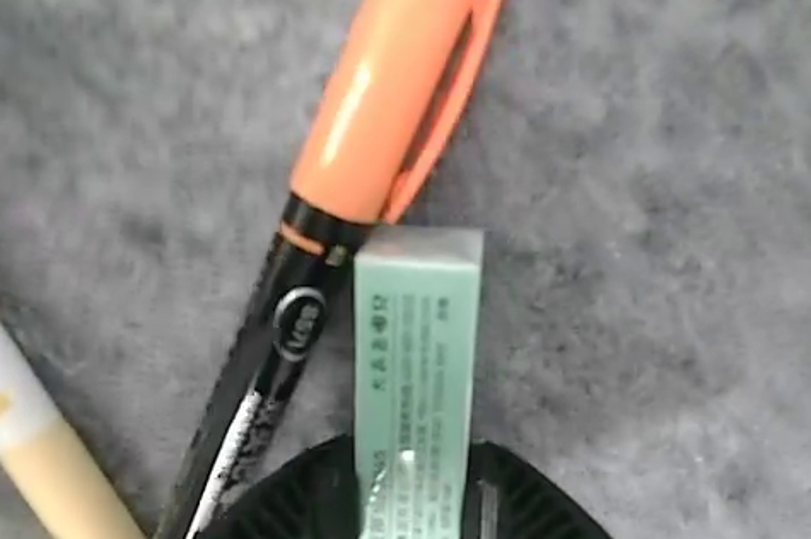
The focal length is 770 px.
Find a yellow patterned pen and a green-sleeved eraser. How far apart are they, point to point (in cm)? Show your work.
Yellow patterned pen: pixel (2, 427), depth ≈ 12.1 cm
Green-sleeved eraser: pixel (414, 360), depth ≈ 10.9 cm
Gap across the image ≈ 6.6 cm
Depth gap = 12.1 - 10.9 = 1.2 cm
Distance = √(gap across the image² + depth gap²) = √(6.6² + 1.2²) = 6.7 cm
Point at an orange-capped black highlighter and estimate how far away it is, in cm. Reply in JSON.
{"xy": [403, 60], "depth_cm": 9.6}
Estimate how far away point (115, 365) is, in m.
0.12
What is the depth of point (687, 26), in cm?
10.1
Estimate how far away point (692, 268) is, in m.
0.11
